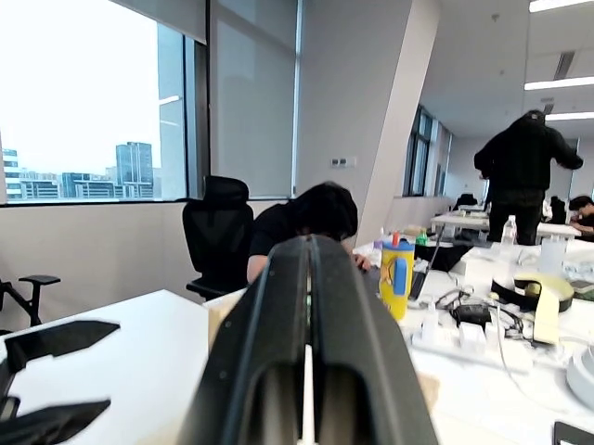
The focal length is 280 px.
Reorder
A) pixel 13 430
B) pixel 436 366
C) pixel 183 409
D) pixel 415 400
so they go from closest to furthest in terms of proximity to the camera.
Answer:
pixel 415 400, pixel 13 430, pixel 183 409, pixel 436 366

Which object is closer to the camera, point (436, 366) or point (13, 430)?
point (13, 430)

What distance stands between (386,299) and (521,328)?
34.6cm

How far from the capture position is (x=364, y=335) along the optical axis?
0.198ft

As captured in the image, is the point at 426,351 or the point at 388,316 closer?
the point at 388,316

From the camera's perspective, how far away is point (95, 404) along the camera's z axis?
0.609 feet

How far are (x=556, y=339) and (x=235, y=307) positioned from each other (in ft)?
2.94

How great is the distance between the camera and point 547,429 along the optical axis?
1.357 ft

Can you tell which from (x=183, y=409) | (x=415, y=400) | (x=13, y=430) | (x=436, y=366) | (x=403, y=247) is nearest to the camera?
(x=415, y=400)

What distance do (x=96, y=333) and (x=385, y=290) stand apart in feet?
2.14

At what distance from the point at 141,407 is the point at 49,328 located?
273 millimetres

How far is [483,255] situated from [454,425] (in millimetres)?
1186

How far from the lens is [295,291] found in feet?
0.23

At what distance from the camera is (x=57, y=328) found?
0.23 m

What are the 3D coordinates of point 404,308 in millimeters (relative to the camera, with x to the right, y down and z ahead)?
(278, 197, 762)

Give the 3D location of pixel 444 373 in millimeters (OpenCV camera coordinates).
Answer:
(276, 267, 546)

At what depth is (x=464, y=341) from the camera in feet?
1.90

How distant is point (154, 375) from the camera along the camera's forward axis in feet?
1.65

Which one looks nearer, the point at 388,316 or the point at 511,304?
the point at 388,316

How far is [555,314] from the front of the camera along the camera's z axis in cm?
76.6

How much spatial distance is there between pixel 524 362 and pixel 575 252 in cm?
94.3

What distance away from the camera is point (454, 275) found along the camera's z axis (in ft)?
3.90

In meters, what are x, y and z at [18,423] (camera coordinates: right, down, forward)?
(-0.166, 0.110, 0.159)
